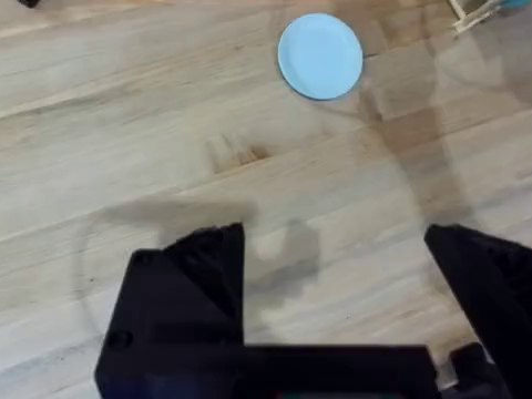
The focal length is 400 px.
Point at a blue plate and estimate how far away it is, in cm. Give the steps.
Pixel: (319, 55)
Edge pixels: (277, 57), (362, 57)
Apparent size = 362 - 277 = 85 px
True size ≈ 11.5 cm
Depth = focal length · true size / apparent size = 400 · 11.5 / 85 = 54.1 cm
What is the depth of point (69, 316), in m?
0.465
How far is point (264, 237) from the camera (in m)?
0.506
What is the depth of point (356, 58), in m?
0.534
